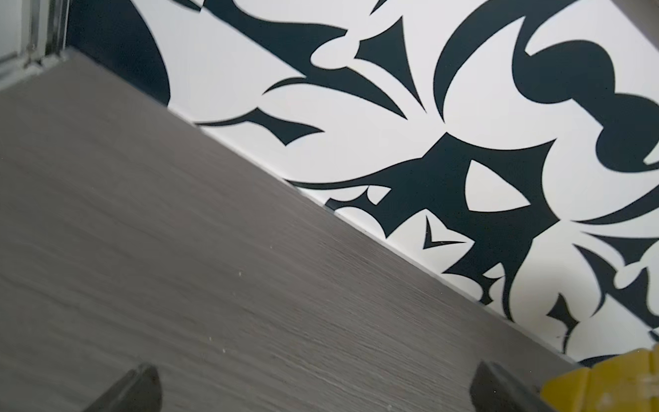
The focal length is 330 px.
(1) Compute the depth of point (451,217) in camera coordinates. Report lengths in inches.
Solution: 20.7 in
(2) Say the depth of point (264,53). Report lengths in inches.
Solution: 15.6 in
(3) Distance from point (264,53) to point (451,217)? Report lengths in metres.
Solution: 0.352 m
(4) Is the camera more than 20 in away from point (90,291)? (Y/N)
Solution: N
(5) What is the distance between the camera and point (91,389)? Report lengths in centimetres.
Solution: 22.0 cm
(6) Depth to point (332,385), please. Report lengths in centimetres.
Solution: 33.6 cm
